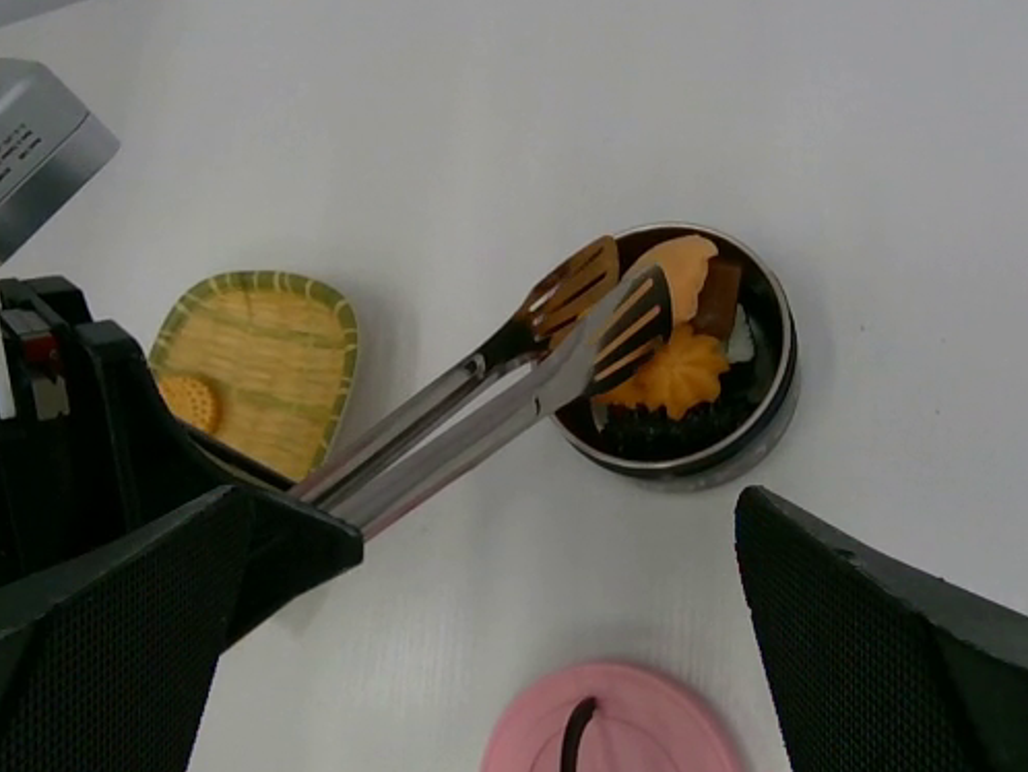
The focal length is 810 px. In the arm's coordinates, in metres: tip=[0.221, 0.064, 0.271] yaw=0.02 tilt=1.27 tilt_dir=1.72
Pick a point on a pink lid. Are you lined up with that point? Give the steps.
Pink lid: pixel (655, 748)
Where the gripper would land if lowered vertically: (717, 618)
Error right in the image ≈ -0.030 m
Error up in the image ≈ -0.055 m
Image right, in the arm's axes = (cos(yaw), sin(yaw)) = (cos(0.02), sin(0.02)) = (1.000, 0.020)
Image up, in the arm's axes = (-sin(yaw), cos(yaw)) = (-0.020, 1.000)
Move = error right × image right + error up × image up = -0.030 × (1.000, 0.020) + (-0.055) × (-0.020, 1.000) = (-0.029, -0.056) m
Goal = tip + move = (0.221, 0.064) + (-0.029, -0.056) = (0.192, 0.008) m
Distance to move = √((-0.029)² + (-0.056)²) = 0.063 m
Lined up (within 0.02 m)? 0.063 ≥ 0.02, so no
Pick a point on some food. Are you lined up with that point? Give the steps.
Food: pixel (190, 399)
Where the gripper would land if lowered vertically: (717, 618)
Error right in the image ≈ -0.321 m
Error up in the image ≈ 0.147 m
Image right, in the arm's axes = (cos(yaw), sin(yaw)) = (cos(0.02), sin(0.02)) = (1.000, 0.020)
Image up, in the arm's axes = (-sin(yaw), cos(yaw)) = (-0.020, 1.000)
Move = error right × image right + error up × image up = -0.321 × (1.000, 0.020) + 0.147 × (-0.020, 1.000) = (-0.324, 0.141) m
Goal = tip + move = (0.221, 0.064) + (-0.324, 0.141) = (-0.103, 0.205) m
Distance to move = √((-0.324)² + 0.141²) = 0.353 m
Lined up (within 0.02 m)? 0.353 ≥ 0.02, so no
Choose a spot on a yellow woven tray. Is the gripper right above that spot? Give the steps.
Yellow woven tray: pixel (269, 337)
Where the gripper would land if lowered vertically: (717, 618)
Error right in the image ≈ -0.268 m
Error up in the image ≈ 0.185 m
Image right, in the arm's axes = (cos(yaw), sin(yaw)) = (cos(0.02), sin(0.02)) = (1.000, 0.020)
Image up, in the arm's axes = (-sin(yaw), cos(yaw)) = (-0.020, 1.000)
Move = error right × image right + error up × image up = -0.268 × (1.000, 0.020) + 0.185 × (-0.020, 1.000) = (-0.272, 0.180) m
Goal = tip + move = (0.221, 0.064) + (-0.272, 0.180) = (-0.051, 0.244) m
Distance to move = √((-0.272)² + 0.180²) = 0.326 m
Lined up (within 0.02 m)? 0.326 ≥ 0.02, so no
